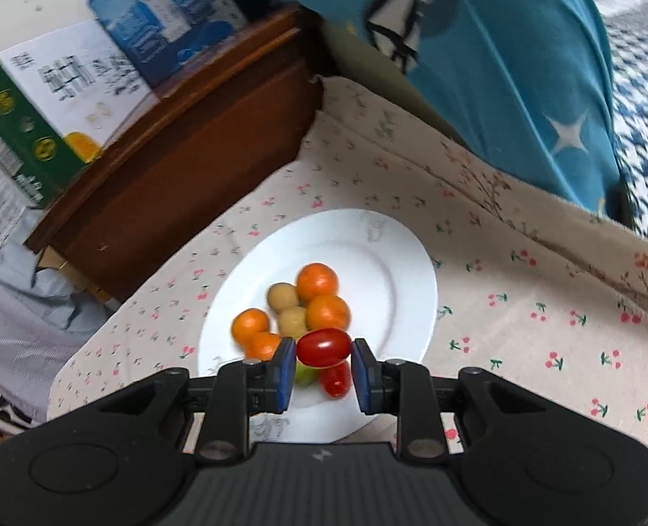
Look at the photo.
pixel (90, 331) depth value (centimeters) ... 62.4
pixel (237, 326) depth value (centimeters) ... 26.1
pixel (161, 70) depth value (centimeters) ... 52.0
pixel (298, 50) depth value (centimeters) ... 34.5
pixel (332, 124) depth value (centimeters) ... 36.2
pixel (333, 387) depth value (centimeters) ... 20.7
